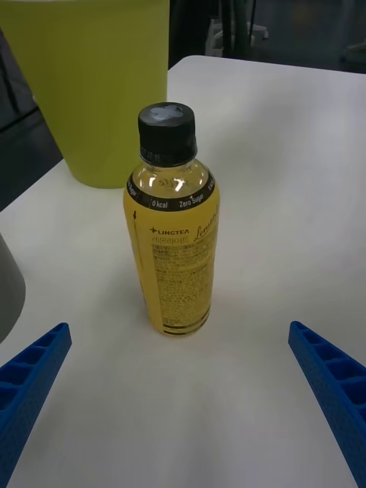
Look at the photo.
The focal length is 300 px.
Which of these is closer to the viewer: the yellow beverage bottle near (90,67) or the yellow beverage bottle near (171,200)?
the yellow beverage bottle near (171,200)
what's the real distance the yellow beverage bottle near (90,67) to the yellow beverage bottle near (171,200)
around 23.0 centimeters
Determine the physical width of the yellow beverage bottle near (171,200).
around 5.7 centimeters
